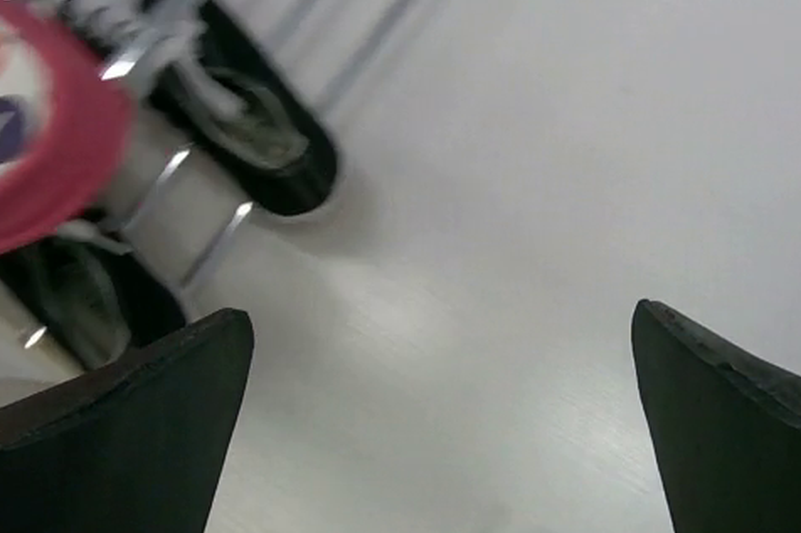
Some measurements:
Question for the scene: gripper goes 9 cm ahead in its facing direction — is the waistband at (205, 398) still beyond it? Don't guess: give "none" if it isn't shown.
none

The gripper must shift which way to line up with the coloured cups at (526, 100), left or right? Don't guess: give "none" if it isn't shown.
none

